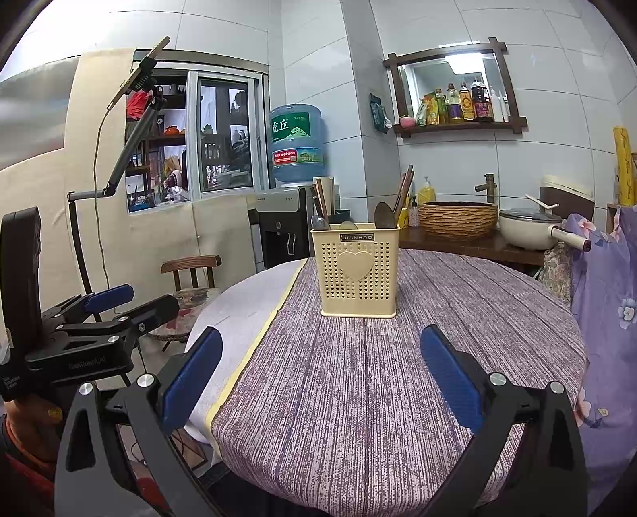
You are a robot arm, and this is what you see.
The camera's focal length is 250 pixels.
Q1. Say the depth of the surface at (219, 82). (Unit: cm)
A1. It's about 100.4 centimetres away.

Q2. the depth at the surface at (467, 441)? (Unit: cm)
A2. It's about 15.1 centimetres away.

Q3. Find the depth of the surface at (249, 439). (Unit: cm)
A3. Looks like 18.9 centimetres.

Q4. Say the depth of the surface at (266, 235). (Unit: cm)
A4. 123.5 centimetres or so.

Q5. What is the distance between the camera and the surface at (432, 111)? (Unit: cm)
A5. I'd say 103.7 centimetres.

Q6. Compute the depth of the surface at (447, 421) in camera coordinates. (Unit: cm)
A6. Its depth is about 18.2 centimetres.

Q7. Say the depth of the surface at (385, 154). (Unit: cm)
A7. 120.9 centimetres.

